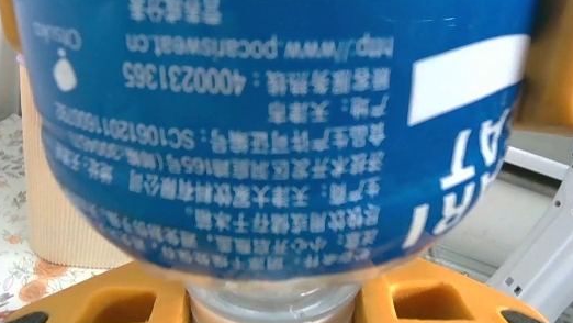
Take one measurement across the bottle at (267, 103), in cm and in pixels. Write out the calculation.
Real size ~ 6.2 cm
Opposite edges: (36, 103), (514, 103)
Size in the image = 514 - 36 = 478 px
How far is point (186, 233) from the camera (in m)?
0.053
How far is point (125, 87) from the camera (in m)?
0.049
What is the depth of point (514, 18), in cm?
4.9
